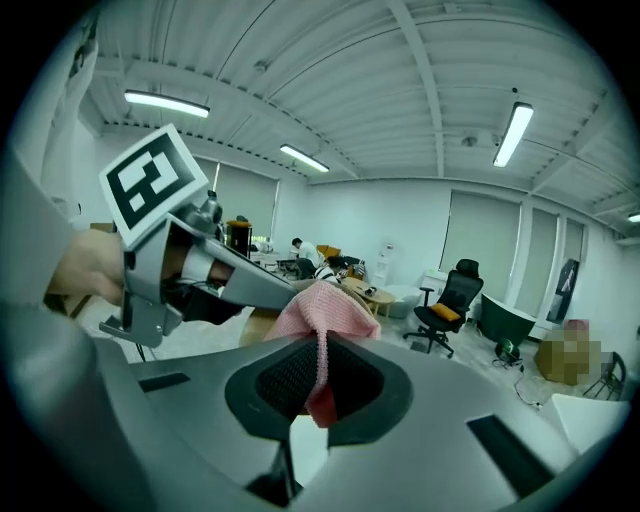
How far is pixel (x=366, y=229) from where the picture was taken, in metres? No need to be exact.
The depth at pixel (x=366, y=229) is 3.5 m.
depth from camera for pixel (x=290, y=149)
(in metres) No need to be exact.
The photo places pixel (x=290, y=149) at a depth of 2.2 m.
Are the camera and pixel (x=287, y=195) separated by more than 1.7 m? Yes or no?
Yes
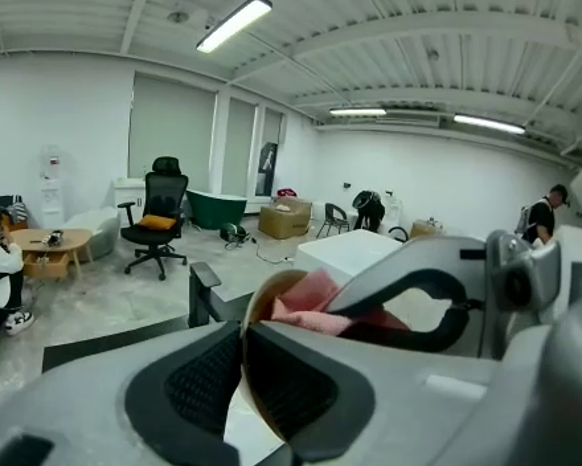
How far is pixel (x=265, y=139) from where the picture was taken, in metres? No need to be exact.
The depth at pixel (x=265, y=139) is 4.4 m.
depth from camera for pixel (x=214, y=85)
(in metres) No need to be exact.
The photo places pixel (x=214, y=85) at a depth of 3.0 m.
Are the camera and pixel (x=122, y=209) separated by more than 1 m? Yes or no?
Yes
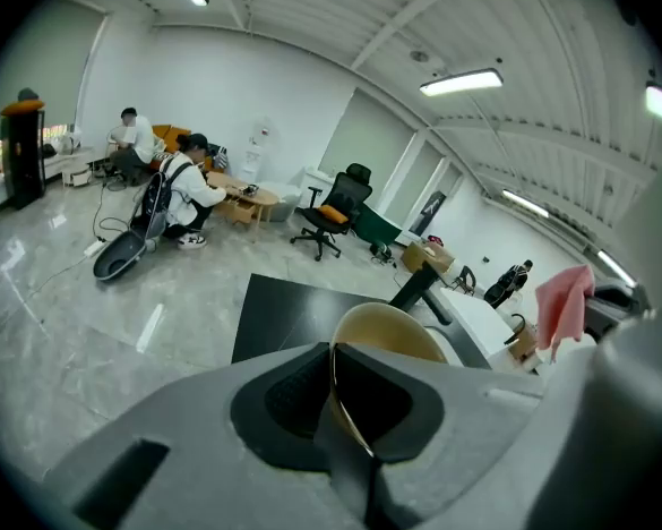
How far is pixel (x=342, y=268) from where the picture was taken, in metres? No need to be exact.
The depth at pixel (x=342, y=268) is 2.1 m.
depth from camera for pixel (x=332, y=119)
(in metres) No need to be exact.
The photo places pixel (x=332, y=119) at a depth of 2.4 m.
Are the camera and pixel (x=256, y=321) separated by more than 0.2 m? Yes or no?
Yes
